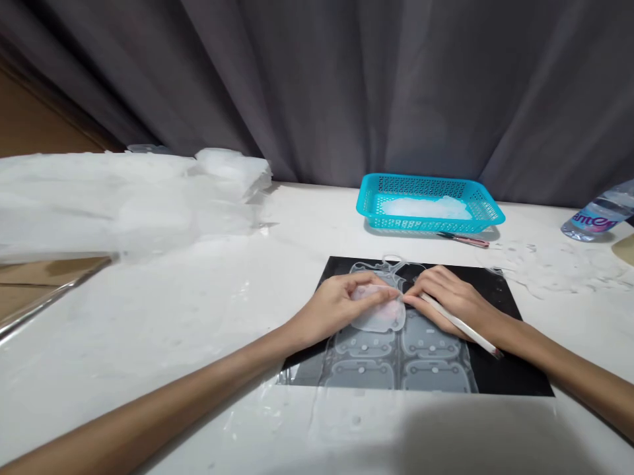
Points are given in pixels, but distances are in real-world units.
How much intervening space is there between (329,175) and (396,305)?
43.4 centimetres

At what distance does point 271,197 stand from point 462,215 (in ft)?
1.397

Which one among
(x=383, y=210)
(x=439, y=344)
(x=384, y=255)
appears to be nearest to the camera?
(x=439, y=344)

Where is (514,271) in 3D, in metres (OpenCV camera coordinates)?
(0.321, 0.078, 0.270)

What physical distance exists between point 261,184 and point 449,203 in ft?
1.403

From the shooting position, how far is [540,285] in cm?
24.2

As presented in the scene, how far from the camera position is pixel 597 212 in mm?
248

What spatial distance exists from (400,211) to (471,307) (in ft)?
0.985

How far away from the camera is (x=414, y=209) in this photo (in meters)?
0.424

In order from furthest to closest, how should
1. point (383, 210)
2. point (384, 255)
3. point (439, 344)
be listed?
1. point (383, 210)
2. point (384, 255)
3. point (439, 344)

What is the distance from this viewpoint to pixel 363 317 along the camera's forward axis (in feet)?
0.852

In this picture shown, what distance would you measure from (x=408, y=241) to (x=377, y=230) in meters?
0.068

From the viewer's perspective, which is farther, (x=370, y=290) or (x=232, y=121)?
(x=232, y=121)

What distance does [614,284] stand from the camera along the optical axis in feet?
0.697

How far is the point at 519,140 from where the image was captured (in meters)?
0.299

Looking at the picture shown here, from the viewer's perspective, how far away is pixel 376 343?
24.5 cm

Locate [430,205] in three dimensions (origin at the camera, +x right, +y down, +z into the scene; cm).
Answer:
(25.0, -10.0, 43.3)

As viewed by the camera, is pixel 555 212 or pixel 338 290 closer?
pixel 338 290

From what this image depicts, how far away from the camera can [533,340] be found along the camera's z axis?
16.6 centimetres

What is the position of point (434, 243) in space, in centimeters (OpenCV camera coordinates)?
(21.5, 1.7, 35.5)

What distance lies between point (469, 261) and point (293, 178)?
0.484m

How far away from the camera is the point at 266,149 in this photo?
1.646 feet
